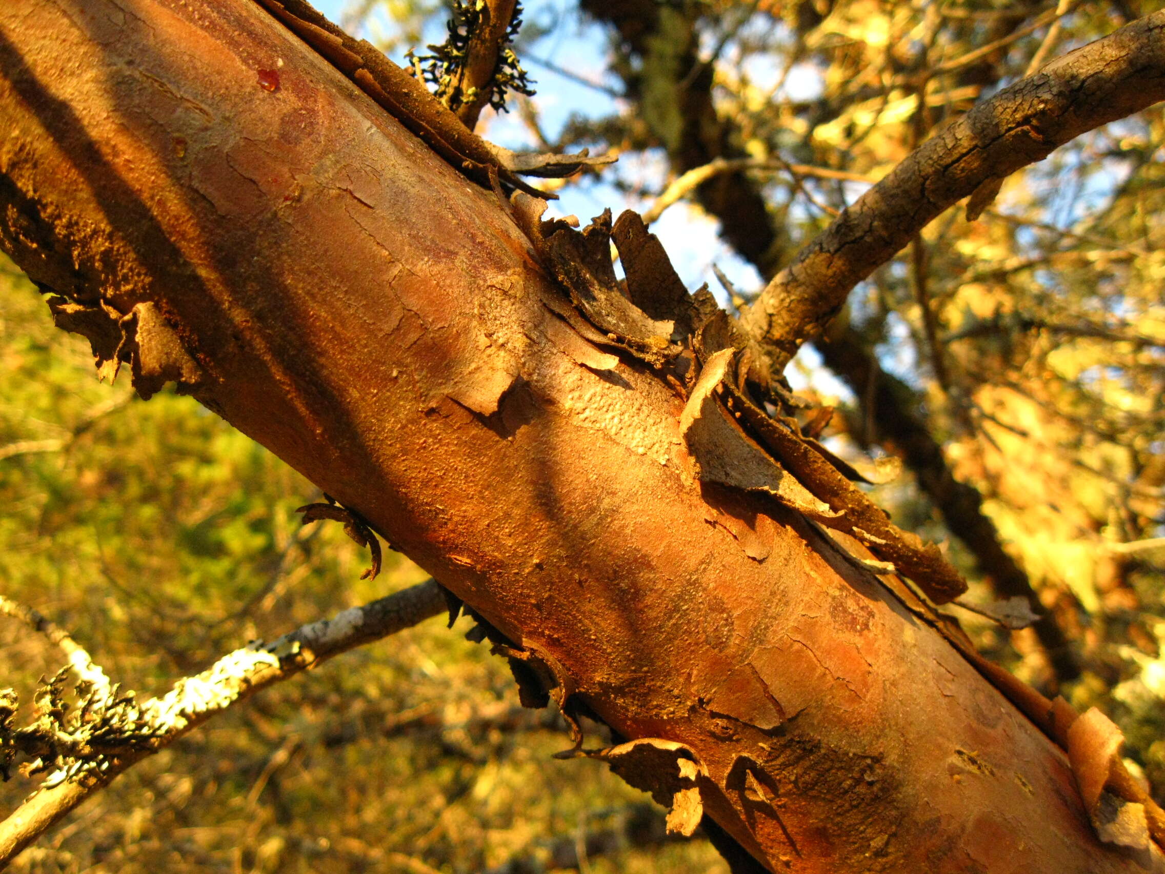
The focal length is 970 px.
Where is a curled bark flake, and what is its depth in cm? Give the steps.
Position in the image: (737, 448)
Endpoints: (691, 394), (820, 520)
Apparent span = √((820 − 691)² + (520 − 394)²) = 180 px
Actual span ≈ 4.5 cm
Distance from the camera = focal length × actual span / apparent span = 970 × 4.5 / 180 = 24.2 cm
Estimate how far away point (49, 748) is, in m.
0.249
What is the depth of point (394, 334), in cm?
21.5
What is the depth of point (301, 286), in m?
0.210
